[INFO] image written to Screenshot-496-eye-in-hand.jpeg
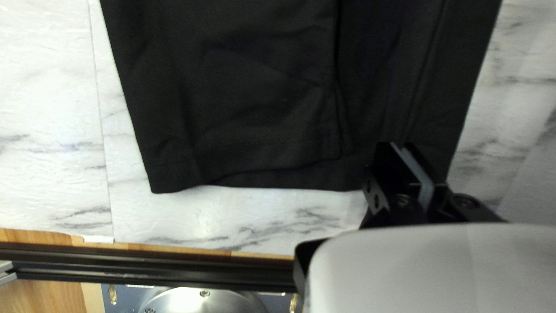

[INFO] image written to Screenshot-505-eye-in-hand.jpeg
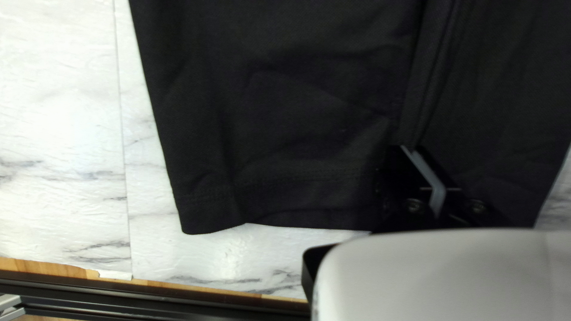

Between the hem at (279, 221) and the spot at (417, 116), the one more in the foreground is the spot at (417, 116).
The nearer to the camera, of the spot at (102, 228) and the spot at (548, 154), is the spot at (548, 154).
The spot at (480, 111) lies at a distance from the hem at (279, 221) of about 12.9 cm.
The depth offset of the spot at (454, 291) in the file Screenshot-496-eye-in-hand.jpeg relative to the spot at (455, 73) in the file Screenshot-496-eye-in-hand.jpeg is -12.8 cm.
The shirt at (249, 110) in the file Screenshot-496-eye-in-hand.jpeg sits 19.8 cm from the camera.
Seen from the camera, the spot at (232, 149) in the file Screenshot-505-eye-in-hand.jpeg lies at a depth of 17.5 cm.
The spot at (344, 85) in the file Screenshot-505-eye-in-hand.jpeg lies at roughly 16.2 cm from the camera.
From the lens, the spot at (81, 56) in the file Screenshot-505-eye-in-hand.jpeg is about 15.9 cm away.
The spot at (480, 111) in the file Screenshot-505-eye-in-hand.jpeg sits 16.9 cm from the camera.
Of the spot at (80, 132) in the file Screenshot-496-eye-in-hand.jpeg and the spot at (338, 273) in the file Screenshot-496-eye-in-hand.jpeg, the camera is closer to the spot at (338, 273) in the file Screenshot-496-eye-in-hand.jpeg.
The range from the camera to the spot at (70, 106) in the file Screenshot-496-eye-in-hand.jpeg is 19.8 cm.
